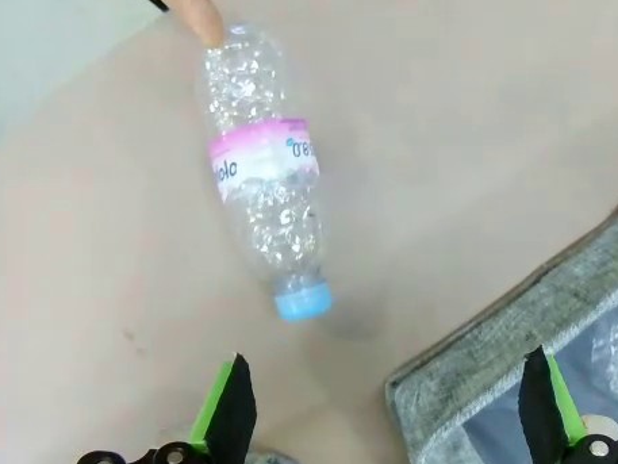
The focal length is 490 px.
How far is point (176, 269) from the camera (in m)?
0.295
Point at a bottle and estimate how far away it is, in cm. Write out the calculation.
Pixel: (264, 161)
Edges: (218, 186), (316, 159)
Span in the image = √((316 - 218)² + (186 - 159)²) = 102 px
Actual span ≈ 5.6 cm
Distance = focal length · actual span / span in the image = 490 · 5.6 / 102 = 26.9 cm
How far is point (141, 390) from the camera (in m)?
0.296
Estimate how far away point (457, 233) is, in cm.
31.1
